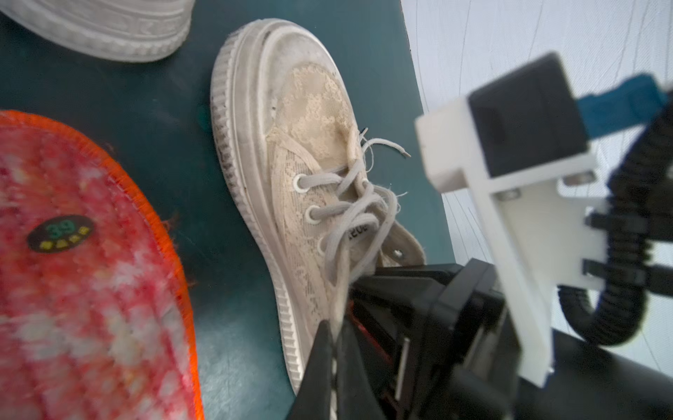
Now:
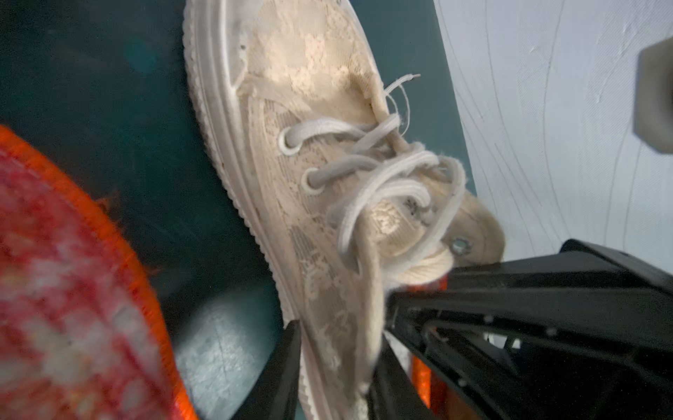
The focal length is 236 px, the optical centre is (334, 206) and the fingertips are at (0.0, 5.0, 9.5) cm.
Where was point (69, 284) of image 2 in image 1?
[138, 283]
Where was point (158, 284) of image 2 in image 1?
[193, 294]
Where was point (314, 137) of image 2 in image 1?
[319, 185]
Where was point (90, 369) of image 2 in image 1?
[142, 355]
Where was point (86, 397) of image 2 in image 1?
[137, 378]
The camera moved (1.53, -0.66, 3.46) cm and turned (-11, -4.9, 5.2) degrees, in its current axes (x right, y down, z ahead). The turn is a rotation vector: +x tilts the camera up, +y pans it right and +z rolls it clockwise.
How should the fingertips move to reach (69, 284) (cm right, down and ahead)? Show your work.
In image 1: (138, 283)
Lens distortion: small
Without the rotation = (138, 283) rotated by (11, 4.9, -5.2) degrees = (183, 247)
Disparity in x = 183 - 69 = 114 px
Pixels from centre = 183 - 334 = -151 px
Depth = (focal length · move right - pixels from centre · move ahead) / disparity = (236 · 1.53 - (-151) · 3.46) / 114 = (361.08 - (-522.46)) / 114 = 883.54 / 114 = 7.8 cm
Right of the camera ≈ -8.9 cm
Down from the camera ≈ 2.4 cm
From the fingertips = (right, down, depth) - fingertips = (-8.9, 2.4, 7.8) - (0.0, 5.0, 9.5) = (-8.9, -2.6, -1.7) cm
Between the fingers? no
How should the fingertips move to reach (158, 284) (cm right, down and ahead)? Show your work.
In image 1: (193, 294)
Lens distortion: small
Without the rotation = (193, 294) rotated by (11, 4.9, -5.2) degrees = (231, 253)
Disparity in x = 231 - 158 = 73 px
Pixels from centre = 231 - 334 = -103 px
Depth = (focal length · move right - pixels from centre · move ahead) / disparity = (236 · 1.53 - (-103) · 3.46) / 73 = (361.08 - (-356.38)) / 73 = 717.46 / 73 = 9.8 cm
Right of the camera ≈ -7.4 cm
Down from the camera ≈ 3.0 cm
From the fingertips = (right, down, depth) - fingertips = (-7.4, 3.0, 9.8) - (0.0, 5.0, 9.5) = (-7.4, -2.0, 0.3) cm
Between the fingers? no
